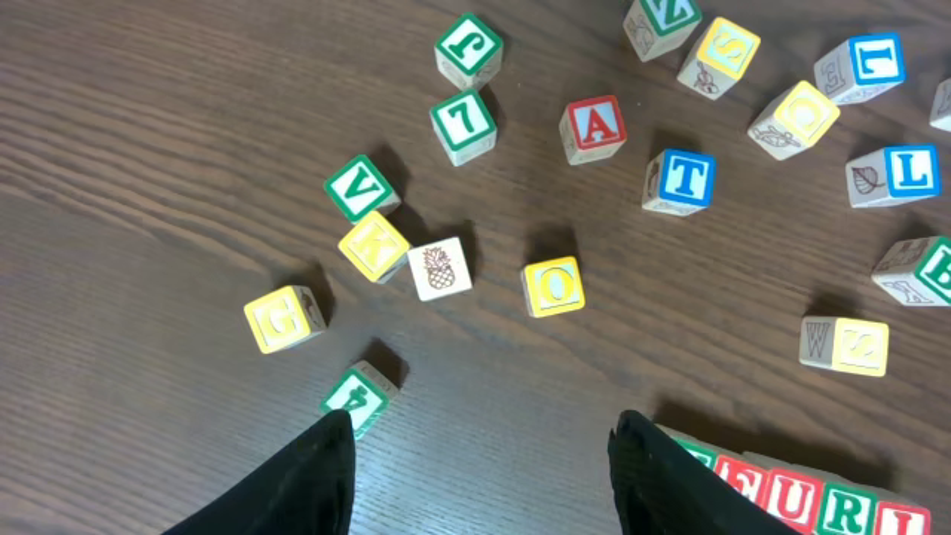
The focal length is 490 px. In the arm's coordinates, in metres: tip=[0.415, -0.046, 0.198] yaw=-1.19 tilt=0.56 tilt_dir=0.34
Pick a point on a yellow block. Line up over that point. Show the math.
Yellow block: at (375, 245)
Going straight down, the gripper lands at: (468, 355)
Offset right in the image ≈ -0.053 m
Offset up in the image ≈ 0.063 m
Image right, in the arm's axes = (cos(yaw), sin(yaw)) = (cos(-1.19), sin(-1.19)) = (0.372, -0.928)
Image up, in the arm's axes = (-sin(yaw), cos(yaw)) = (0.928, 0.372)
Move = offset right * image right + offset up * image up = -0.053 * (0.372, -0.928) + 0.063 * (0.928, 0.372) = (0.039, 0.073) m
Goal = tip + move = (0.415, -0.046) + (0.039, 0.073) = (0.454, 0.027) m
Distance to move = sqrt(0.039^2 + 0.073^2) = 0.083 m
Lined up before the move (within 0.02 m)? 0.083 >= 0.02, so no
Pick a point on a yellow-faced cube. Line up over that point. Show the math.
Yellow-faced cube: at (553, 287)
Going straight down, the gripper lands at: (468, 355)
Offset right in the image ≈ 0.046 m
Offset up in the image ≈ 0.041 m
Image right, in the arm's axes = (cos(yaw), sin(yaw)) = (cos(-1.19), sin(-1.19)) = (0.372, -0.928)
Image up, in the arm's axes = (-sin(yaw), cos(yaw)) = (0.928, 0.372)
Move = offset right * image right + offset up * image up = 0.046 * (0.372, -0.928) + 0.041 * (0.928, 0.372) = (0.055, -0.027) m
Goal = tip + move = (0.415, -0.046) + (0.055, -0.027) = (0.470, -0.073) m
Distance to move = sqrt(0.055^2 + (-0.027)^2) = 0.061 m
Lined up before the move (within 0.02 m)? 0.061 >= 0.02, so no
